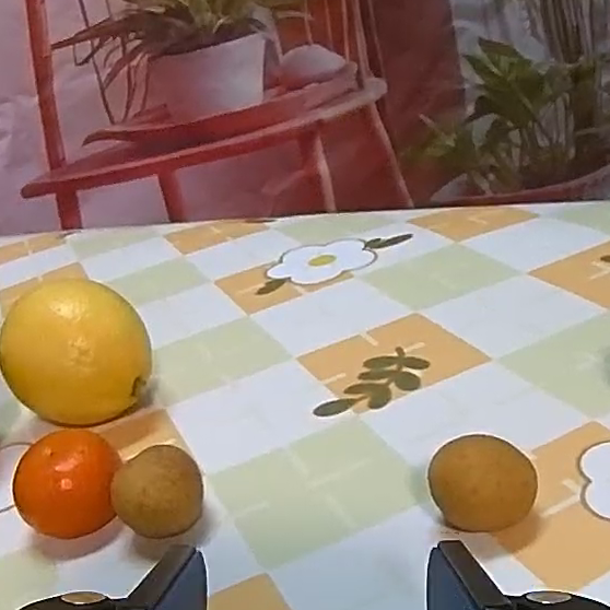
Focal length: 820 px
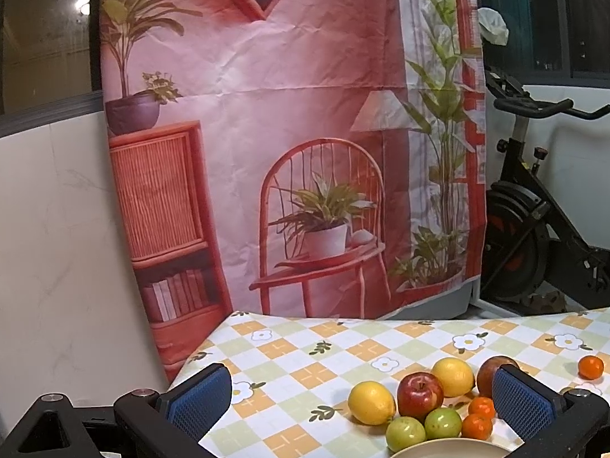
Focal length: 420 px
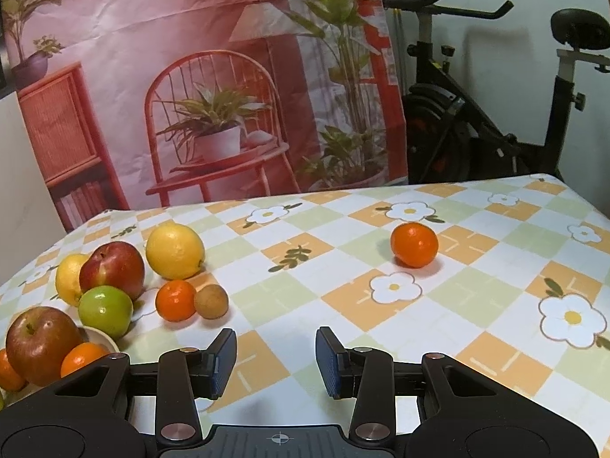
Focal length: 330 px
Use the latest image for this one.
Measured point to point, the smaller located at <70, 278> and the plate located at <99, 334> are 4.6 in apart.
